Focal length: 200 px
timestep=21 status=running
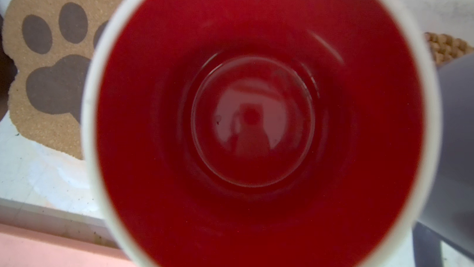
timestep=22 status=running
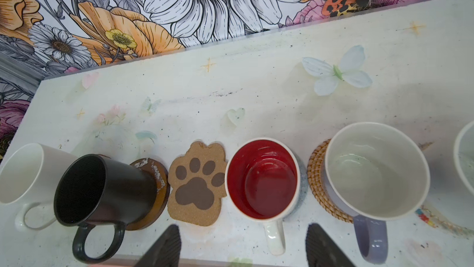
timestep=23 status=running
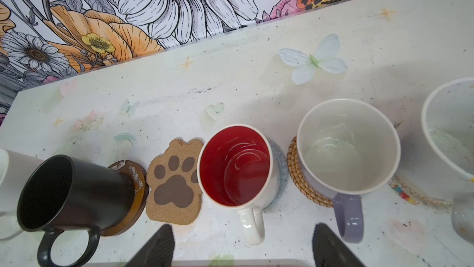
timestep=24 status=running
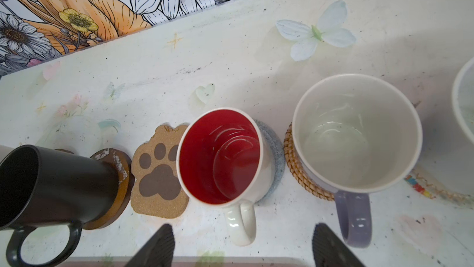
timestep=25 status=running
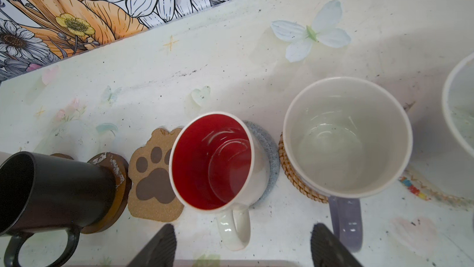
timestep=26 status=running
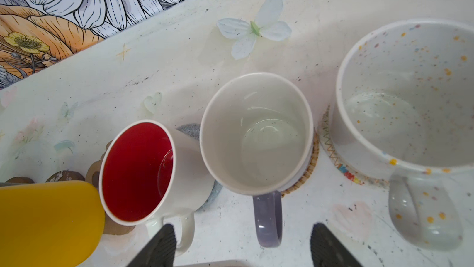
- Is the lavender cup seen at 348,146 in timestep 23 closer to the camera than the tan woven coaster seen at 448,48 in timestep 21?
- no
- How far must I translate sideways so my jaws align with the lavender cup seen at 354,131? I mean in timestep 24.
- right: 0.122 m
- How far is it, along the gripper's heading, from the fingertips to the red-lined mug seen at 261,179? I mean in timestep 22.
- 0.162 m
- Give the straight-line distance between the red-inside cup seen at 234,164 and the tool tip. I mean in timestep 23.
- 0.189 m
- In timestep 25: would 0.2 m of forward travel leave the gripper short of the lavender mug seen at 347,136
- no
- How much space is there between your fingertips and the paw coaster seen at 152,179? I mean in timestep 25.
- 0.227 m
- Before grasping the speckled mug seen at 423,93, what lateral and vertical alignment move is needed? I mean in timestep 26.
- right: 0.151 m / up: 0.032 m
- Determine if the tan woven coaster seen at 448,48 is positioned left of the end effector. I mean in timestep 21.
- no
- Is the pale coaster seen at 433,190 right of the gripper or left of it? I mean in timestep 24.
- right
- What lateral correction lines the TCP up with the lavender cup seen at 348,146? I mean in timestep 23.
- right: 0.133 m
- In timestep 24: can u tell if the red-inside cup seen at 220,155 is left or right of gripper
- left
